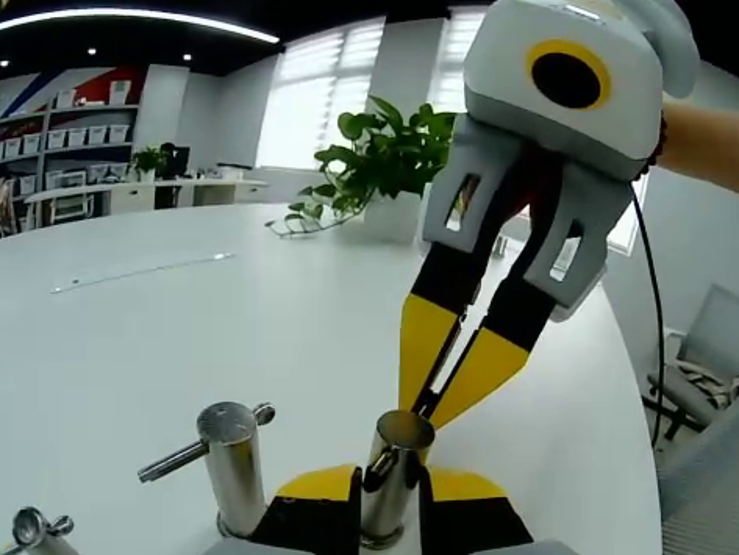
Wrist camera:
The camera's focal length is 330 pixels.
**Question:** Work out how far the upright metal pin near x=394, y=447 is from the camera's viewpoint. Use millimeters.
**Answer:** It's about 88 millimeters away.

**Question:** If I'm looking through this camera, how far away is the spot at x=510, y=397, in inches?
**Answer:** About 9.2 inches from the camera.

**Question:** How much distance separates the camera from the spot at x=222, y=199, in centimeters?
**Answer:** Close to 314.1 centimeters.

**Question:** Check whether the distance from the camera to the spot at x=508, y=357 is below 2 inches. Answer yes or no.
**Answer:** No.

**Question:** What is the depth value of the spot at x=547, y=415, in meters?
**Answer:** Around 0.215 meters.

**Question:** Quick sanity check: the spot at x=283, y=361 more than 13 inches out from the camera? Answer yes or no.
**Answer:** No.

